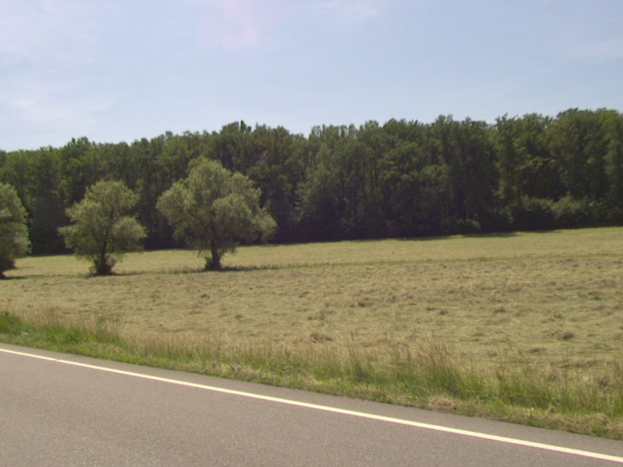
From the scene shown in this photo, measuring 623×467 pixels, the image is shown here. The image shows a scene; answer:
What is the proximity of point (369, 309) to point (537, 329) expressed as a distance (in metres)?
11.1

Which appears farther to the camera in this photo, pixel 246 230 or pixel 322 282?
pixel 246 230

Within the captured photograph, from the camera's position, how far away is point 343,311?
1243 inches

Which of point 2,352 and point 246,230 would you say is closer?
point 2,352

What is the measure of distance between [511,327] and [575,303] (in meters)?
8.94

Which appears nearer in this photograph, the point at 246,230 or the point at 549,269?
the point at 549,269

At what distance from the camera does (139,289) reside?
5676 centimetres

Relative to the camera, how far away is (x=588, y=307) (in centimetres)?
2649

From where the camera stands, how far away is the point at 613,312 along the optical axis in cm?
2418

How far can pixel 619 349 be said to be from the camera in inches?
695

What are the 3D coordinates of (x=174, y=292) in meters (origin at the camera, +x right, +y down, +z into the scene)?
(-11.07, 4.66, 49.69)

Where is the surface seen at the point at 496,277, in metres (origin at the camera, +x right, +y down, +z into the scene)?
(14.54, 3.41, 50.00)

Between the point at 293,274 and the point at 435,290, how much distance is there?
1092 inches

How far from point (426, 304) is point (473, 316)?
6.29 meters

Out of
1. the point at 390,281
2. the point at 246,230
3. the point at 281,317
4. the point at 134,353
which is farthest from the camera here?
the point at 246,230

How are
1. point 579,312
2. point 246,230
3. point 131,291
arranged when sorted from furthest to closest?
point 246,230 → point 131,291 → point 579,312

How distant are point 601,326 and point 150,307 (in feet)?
87.9

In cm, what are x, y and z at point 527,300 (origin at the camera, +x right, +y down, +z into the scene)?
(1058, 322, 3127)

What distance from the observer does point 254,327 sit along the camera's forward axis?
87.7ft

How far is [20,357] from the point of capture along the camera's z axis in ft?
34.7

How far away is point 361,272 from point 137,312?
32782 mm

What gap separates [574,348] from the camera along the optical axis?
1792 cm

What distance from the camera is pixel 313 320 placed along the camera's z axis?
27.3 metres
